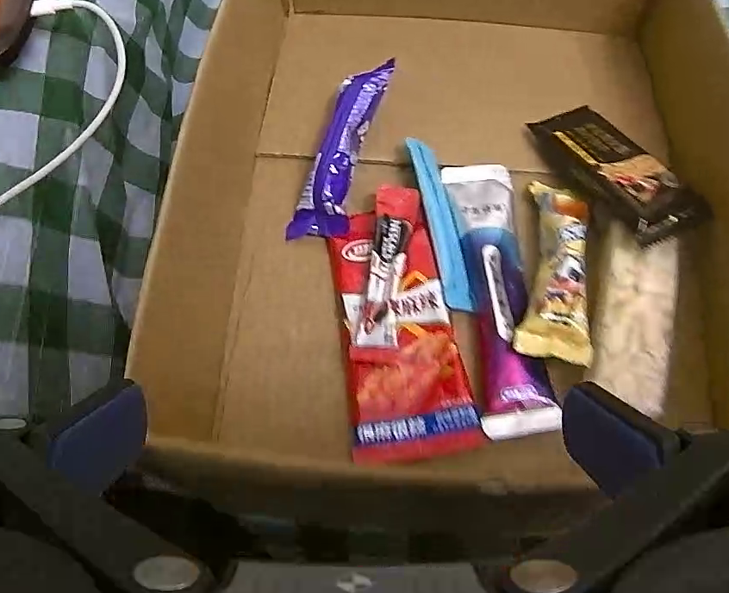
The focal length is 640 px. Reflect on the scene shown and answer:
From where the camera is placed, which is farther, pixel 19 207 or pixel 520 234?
pixel 520 234

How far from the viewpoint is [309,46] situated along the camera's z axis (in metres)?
0.423

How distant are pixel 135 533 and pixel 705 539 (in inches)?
2.60

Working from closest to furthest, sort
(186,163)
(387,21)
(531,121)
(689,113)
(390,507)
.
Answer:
(390,507) < (186,163) < (689,113) < (531,121) < (387,21)

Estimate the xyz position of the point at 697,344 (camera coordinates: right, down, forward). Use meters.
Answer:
(0.186, 0.030, 0.324)

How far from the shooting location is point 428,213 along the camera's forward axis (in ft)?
1.149

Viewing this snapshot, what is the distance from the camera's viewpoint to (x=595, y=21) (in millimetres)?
411

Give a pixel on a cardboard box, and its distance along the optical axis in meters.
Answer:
(239,138), 0.350 meters

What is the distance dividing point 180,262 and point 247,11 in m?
0.168

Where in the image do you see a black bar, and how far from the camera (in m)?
[619, 172], 0.331 m

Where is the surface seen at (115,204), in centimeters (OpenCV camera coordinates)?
(-14.2, -5.0, 34.3)

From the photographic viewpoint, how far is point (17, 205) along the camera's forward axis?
26.4 centimetres

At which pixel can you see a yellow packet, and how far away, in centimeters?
(558,284), 31.0 centimeters

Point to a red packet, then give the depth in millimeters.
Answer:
(412, 379), 319 millimeters

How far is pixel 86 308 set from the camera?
30.3 cm

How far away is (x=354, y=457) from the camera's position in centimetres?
30.6

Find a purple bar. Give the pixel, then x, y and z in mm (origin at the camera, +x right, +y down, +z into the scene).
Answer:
(343,151), at (-12, -82, 355)

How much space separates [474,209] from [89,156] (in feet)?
0.701

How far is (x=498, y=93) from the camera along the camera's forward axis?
40.2 centimetres

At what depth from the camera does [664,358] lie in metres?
0.296

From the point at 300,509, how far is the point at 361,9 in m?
0.337

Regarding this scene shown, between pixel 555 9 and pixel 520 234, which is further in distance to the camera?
pixel 555 9

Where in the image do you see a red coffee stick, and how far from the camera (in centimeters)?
(388, 276), 33.4 centimeters
